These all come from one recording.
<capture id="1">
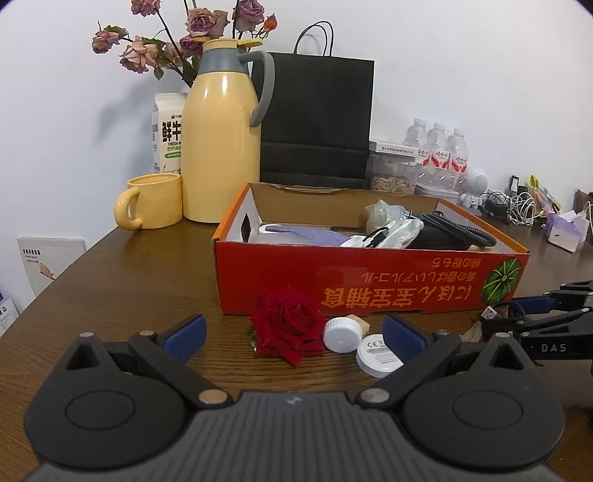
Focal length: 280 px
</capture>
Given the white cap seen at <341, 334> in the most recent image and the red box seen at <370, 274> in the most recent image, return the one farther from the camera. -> The red box
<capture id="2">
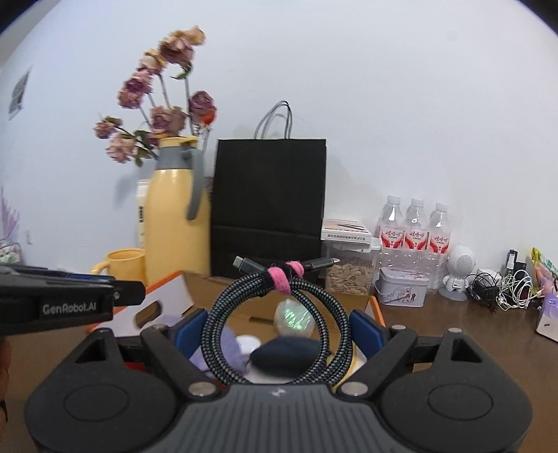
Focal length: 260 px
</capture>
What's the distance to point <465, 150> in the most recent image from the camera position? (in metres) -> Approx. 0.511 m
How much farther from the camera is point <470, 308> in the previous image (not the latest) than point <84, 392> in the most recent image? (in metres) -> 0.208 m
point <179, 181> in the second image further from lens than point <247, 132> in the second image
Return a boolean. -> False
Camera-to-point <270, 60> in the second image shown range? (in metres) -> Approx. 0.561 m
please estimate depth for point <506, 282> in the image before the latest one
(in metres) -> Approx. 0.238 m
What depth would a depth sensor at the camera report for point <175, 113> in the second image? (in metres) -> Approx. 0.454 m
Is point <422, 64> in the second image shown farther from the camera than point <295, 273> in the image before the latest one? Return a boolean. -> True
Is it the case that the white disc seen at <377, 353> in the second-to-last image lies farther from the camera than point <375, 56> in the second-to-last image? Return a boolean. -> False
